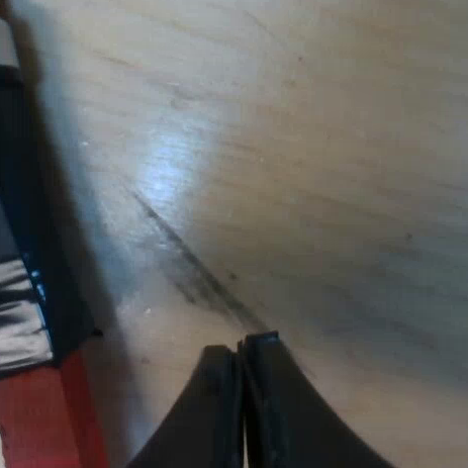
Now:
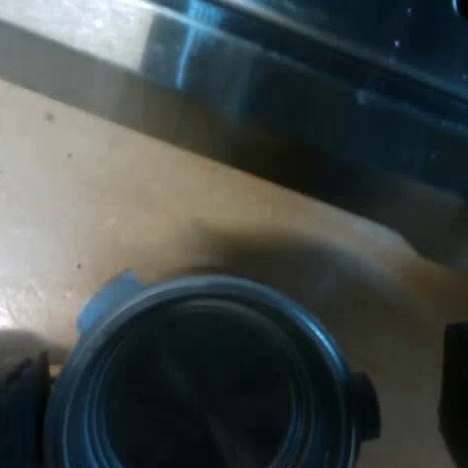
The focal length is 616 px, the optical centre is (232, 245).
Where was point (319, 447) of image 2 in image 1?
out of view
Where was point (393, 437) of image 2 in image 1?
out of view
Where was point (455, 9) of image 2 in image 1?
out of view
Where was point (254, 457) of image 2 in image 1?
out of view
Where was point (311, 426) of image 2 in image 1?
out of view
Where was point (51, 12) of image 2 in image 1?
out of view
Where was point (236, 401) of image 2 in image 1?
out of view
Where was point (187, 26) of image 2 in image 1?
out of view
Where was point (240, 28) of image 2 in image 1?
out of view
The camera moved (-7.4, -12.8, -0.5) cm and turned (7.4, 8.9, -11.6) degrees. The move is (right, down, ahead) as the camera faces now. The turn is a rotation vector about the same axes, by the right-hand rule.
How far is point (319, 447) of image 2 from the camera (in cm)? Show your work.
Same point in image 1: out of view, so can't triangulate
Depth by eye: about 12.6 cm
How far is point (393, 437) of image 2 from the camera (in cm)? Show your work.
Same point in image 1: out of view, so can't triangulate
Depth by eye: about 16.1 cm
